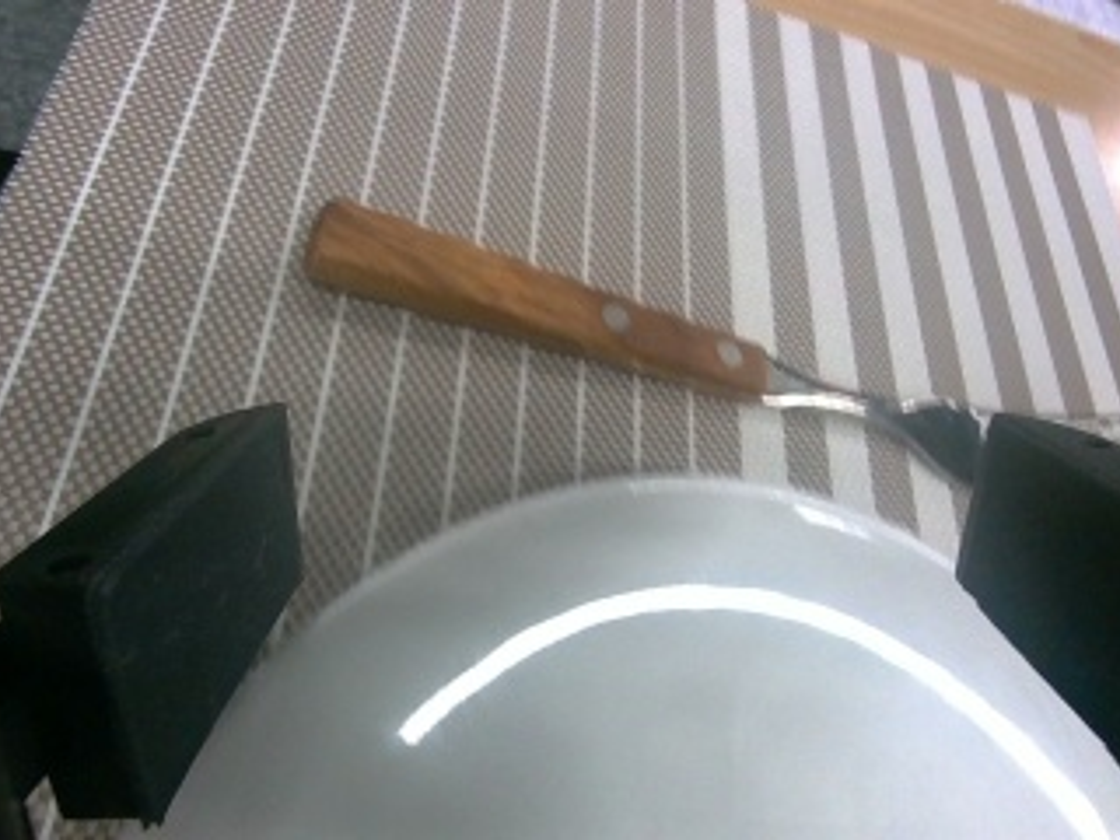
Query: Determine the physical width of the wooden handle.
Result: The span of the wooden handle from edge to edge is 14 millimetres.
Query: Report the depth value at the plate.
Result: Along the camera's viewing axis, the plate is 136 millimetres out.
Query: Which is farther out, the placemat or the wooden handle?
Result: In terms of distance to the camera, between the placemat and the wooden handle the larger belongs to the placemat.
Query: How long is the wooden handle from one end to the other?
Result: Tip to tip, the wooden handle measures about 102 millimetres.
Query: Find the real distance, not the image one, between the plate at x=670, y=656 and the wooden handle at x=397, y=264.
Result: A string stretched from the plate at x=670, y=656 to the wooden handle at x=397, y=264 would measure 90 millimetres.
